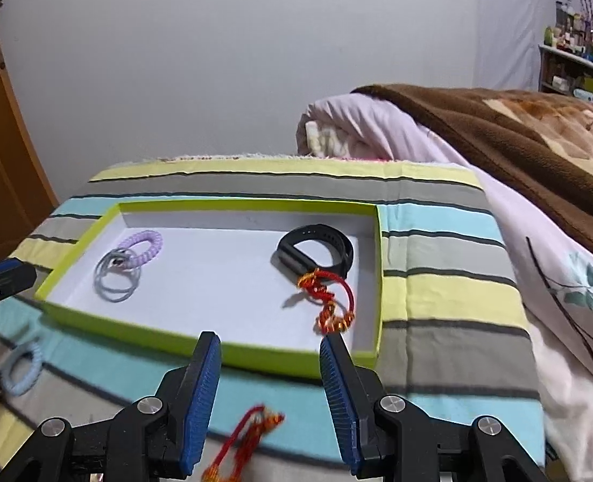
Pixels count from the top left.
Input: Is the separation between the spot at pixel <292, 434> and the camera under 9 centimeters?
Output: no
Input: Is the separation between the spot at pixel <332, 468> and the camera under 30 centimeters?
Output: yes
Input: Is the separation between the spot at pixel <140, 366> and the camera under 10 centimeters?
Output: no
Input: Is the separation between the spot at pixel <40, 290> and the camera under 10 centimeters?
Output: no
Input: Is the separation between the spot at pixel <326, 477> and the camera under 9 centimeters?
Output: no
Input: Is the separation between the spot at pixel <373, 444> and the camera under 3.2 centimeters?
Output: no
